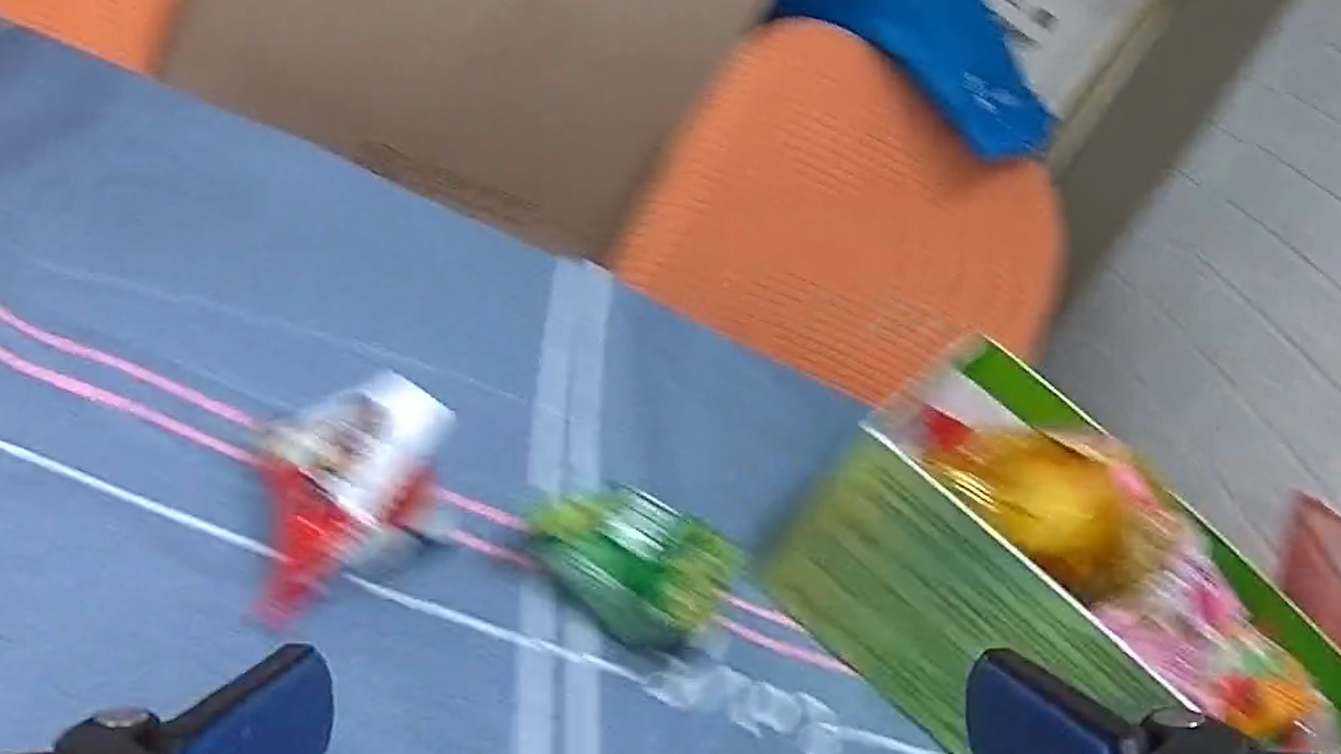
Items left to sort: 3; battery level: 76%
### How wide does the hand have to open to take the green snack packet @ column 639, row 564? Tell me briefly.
Something like 1.4 inches.

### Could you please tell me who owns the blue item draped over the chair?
I'm sorry, but the photo can't show who owns it.

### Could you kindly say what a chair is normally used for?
Sitting on

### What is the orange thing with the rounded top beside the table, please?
A chair backrest

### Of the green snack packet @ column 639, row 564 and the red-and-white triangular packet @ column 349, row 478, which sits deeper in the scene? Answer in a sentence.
The more distant is the green snack packet.

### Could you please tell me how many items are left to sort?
There are 3 items left to sort.

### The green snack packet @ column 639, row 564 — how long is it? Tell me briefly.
About 2.2 inches.

